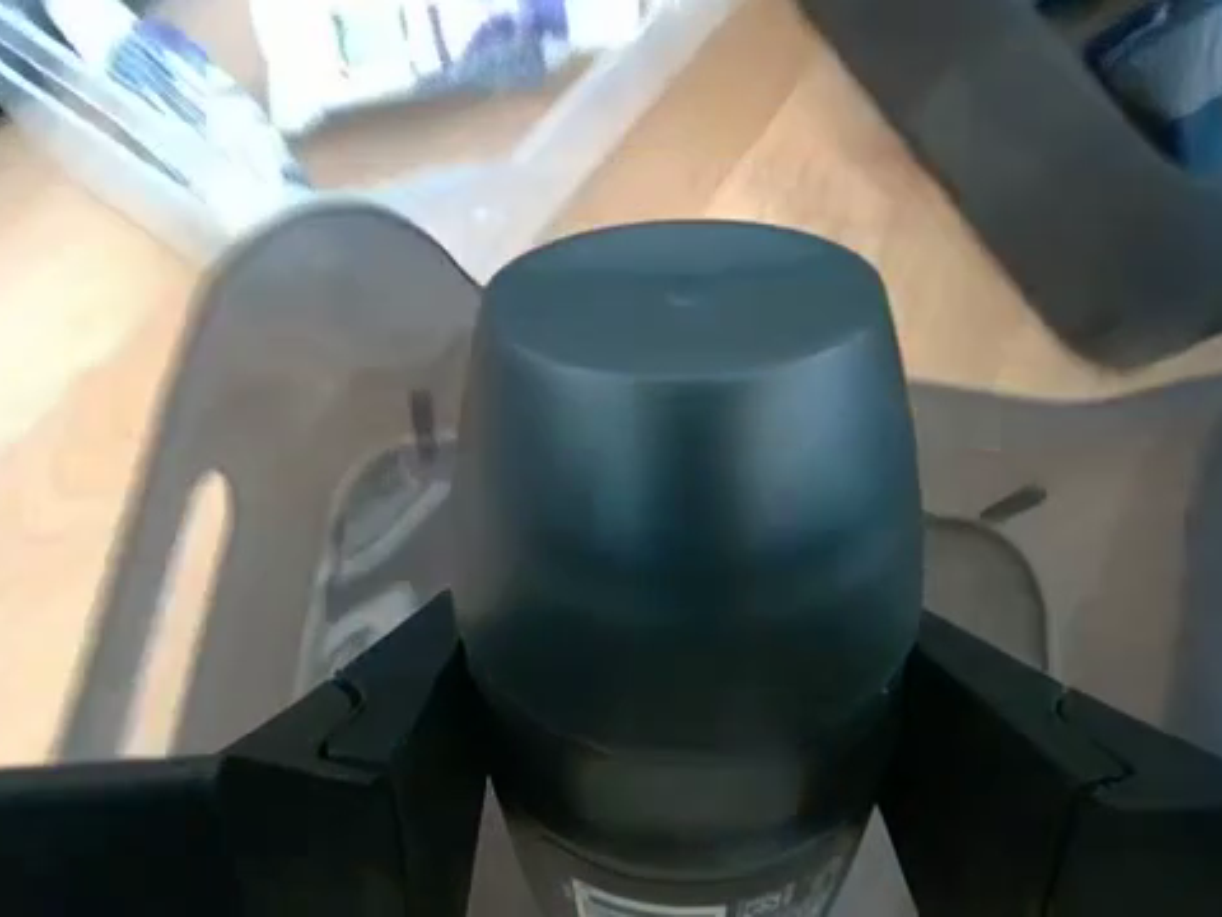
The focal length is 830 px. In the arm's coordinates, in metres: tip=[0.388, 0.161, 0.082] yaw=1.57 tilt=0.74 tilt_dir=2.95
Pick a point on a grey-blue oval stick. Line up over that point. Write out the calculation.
Grey-blue oval stick: pixel (688, 485)
Spot straight below the gripper: (676, 610)
Offset right in the image ≈ -0.010 m
Offset up in the image ≈ 0.000 m
Image right, in the arm's axes = (cos(yaw), sin(yaw)) = (cos(1.57), sin(1.57)) = (0.001, 1.000)
Image up, in the arm's axes = (-sin(yaw), cos(yaw)) = (-1.000, 0.001)
Move = offset right * image right + offset up * image up = -0.010 * (0.001, 1.000) + 0.000 * (-1.000, 0.001) = (0.000, -0.010) m
New position = tip + move = (0.388, 0.161) + (0.000, -0.010) = (0.388, 0.151) m
Distance to move = sqrt(0.000^2 + (-0.010)^2) = 0.010 m
Lined up already (within 0.02 m)? 0.010 < 0.02, so yes
